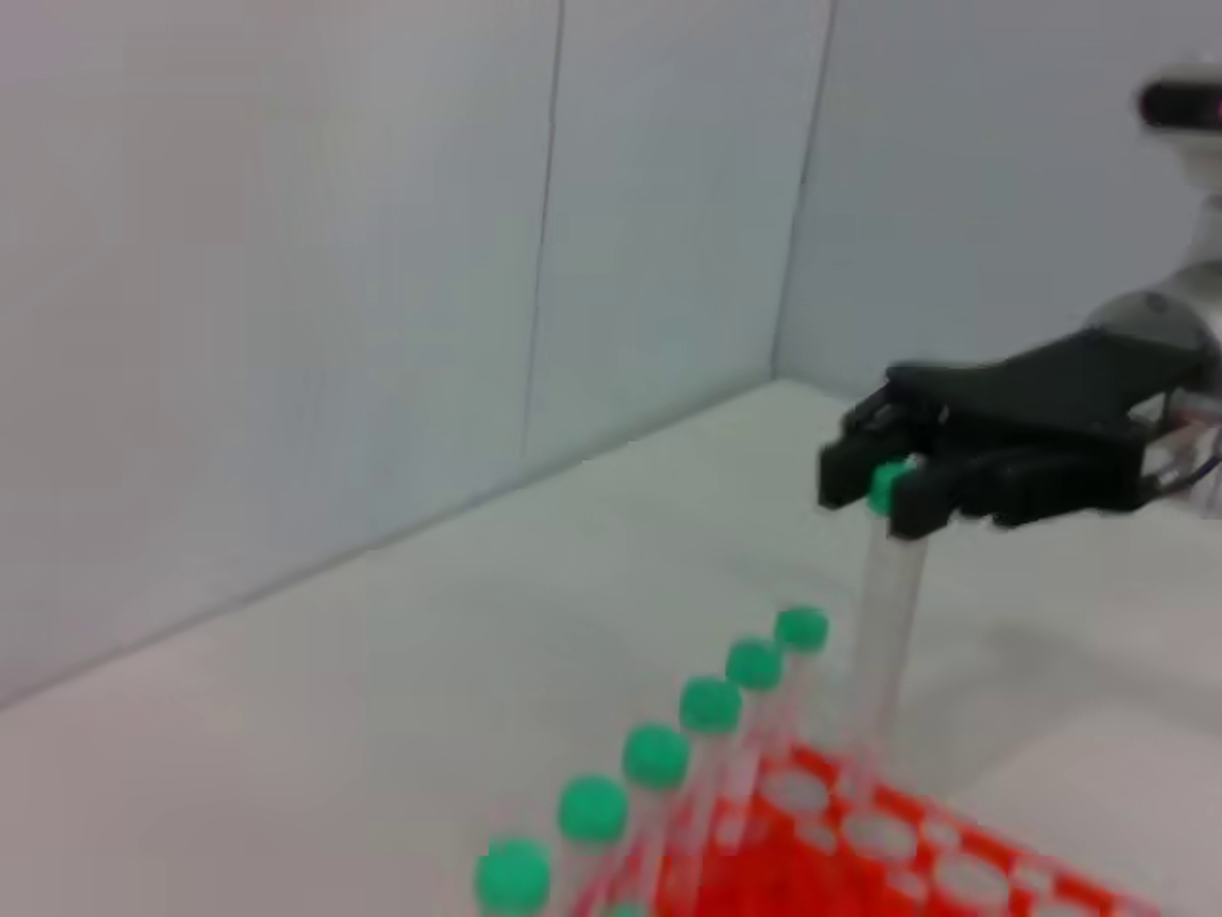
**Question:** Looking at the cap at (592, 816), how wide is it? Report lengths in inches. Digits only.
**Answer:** 0.8

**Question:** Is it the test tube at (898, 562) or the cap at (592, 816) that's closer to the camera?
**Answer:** cap

